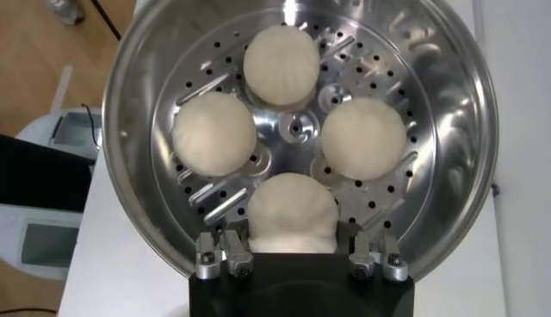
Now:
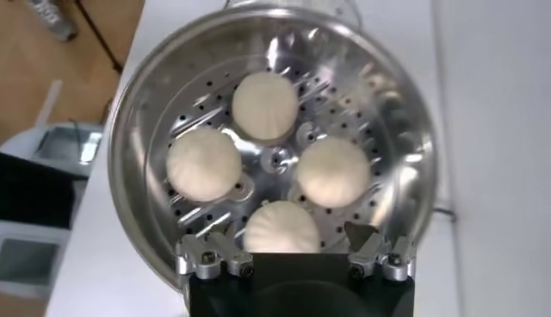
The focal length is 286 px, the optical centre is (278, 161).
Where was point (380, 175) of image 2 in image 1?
[417, 141]
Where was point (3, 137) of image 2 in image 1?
[20, 125]
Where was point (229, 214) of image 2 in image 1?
[244, 190]
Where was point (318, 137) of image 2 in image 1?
[344, 99]
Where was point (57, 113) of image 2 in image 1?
[69, 98]
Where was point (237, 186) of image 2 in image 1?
[252, 158]
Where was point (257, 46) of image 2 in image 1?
[271, 0]
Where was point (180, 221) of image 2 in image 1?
[191, 199]
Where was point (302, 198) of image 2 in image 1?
[327, 170]
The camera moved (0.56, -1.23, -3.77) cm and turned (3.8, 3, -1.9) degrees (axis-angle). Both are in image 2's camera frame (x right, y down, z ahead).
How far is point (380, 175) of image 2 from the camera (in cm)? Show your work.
In image 1: (417, 141)
Lens distortion: small
With the camera's turn undone = (417, 141) rotated by (-3.8, -3, 1.9) degrees = (399, 165)
Parallax in x = 399 - 380 = 19 px
Pixels from centre = 399 - 278 = 121 px
Depth = (focal length · move right - pixels from centre · move ahead) / parallax = (286 · 0.56 - 121 · (-3.77)) / 19 = (160.16 - (-456.17)) / 19 = 616.33 / 19 = 32.4 cm
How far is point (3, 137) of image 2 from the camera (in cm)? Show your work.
In image 1: (20, 125)
Lens distortion: small
With the camera's turn undone = (20, 125) rotated by (-3.8, -3, 1.9) degrees = (-5, 134)
Parallax in x = -5 - 3 = -8 px, too small to triangulate
Depth ≈ 121.5 cm
